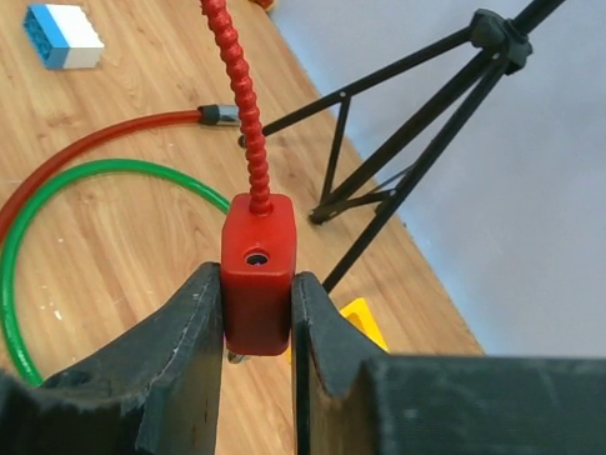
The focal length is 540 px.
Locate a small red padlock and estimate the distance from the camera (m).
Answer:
[258,271], 0.125 m

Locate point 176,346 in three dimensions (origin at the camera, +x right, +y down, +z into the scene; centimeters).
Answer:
(-2.1, 2.0, 9.0)

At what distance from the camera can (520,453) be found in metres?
0.032

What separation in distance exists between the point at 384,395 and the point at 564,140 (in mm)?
678

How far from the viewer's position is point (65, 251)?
0.451m

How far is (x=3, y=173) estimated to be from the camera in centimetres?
45.5

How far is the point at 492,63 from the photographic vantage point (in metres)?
0.455

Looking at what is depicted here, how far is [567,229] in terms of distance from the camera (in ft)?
2.117

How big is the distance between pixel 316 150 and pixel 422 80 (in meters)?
0.174

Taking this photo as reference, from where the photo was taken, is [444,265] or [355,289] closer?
[355,289]

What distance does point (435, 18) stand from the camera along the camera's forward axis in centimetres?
71.2

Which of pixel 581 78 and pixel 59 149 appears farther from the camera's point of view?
pixel 581 78

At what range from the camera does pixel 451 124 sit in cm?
47.7

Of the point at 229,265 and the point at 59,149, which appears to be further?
the point at 59,149

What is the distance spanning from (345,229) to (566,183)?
0.266 m

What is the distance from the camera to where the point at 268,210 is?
0.141 m

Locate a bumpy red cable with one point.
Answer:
(235, 55)

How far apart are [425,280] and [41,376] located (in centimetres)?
49.3

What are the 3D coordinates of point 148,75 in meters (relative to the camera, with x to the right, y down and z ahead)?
(-0.186, -0.183, 0.632)
